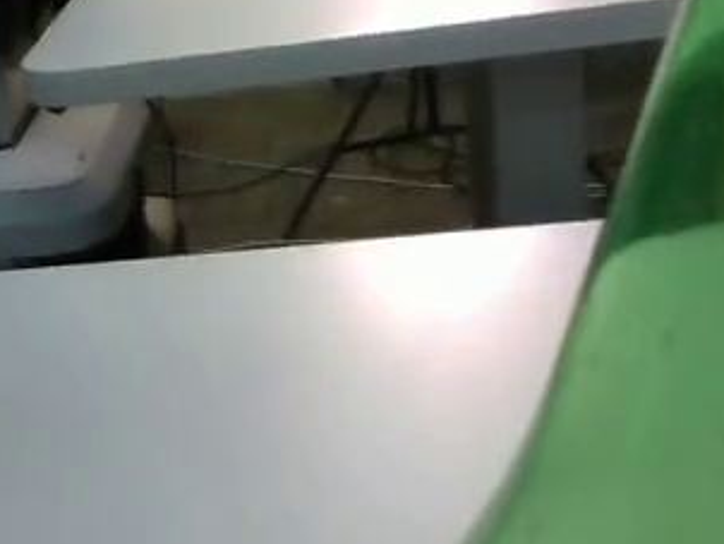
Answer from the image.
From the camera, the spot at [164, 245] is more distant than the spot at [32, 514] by 45.9 inches.
